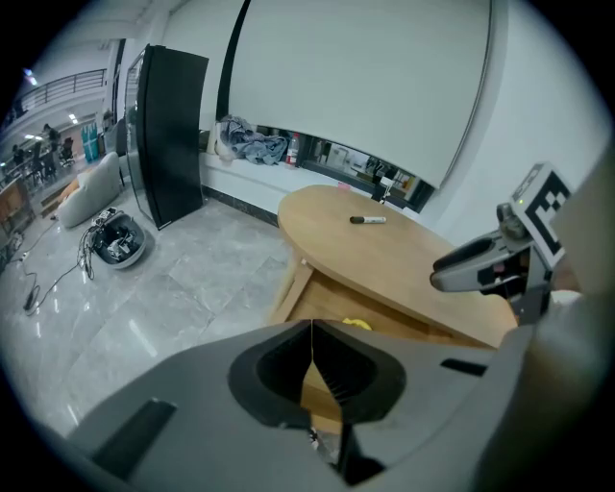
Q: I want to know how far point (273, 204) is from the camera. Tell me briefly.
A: Depth: 919 millimetres.
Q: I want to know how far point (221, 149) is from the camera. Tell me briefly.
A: Depth: 742 millimetres.
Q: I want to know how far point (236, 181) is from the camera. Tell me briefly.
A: Depth: 917 millimetres.
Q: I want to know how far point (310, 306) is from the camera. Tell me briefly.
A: Depth: 273 millimetres.
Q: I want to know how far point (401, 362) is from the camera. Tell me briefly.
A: Depth: 47 millimetres.
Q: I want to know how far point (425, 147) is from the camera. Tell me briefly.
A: Depth: 545 millimetres.
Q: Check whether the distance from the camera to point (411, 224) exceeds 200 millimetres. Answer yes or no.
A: yes
